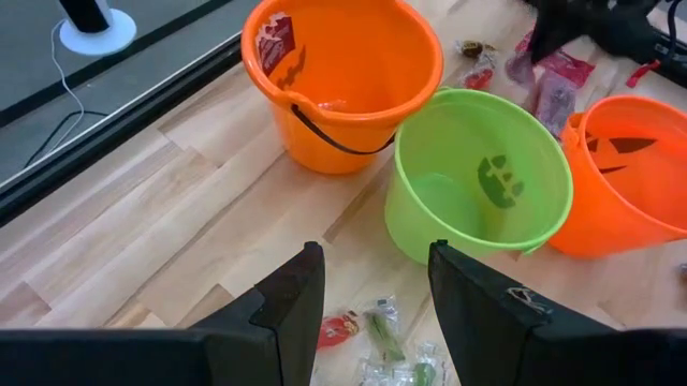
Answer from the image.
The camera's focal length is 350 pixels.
Looking through the camera, the red packet at (277, 40) is about thirteen inches away.
Looking through the camera, the surface at (117, 196) is about thirteen inches away.
Looking through the camera, the surface at (83, 52) is about fifty-eight inches away.
Looking through the camera, the surface at (366, 194) is about fifteen inches away.
Looking through the camera, the surface at (162, 139) is about fifteen inches away.
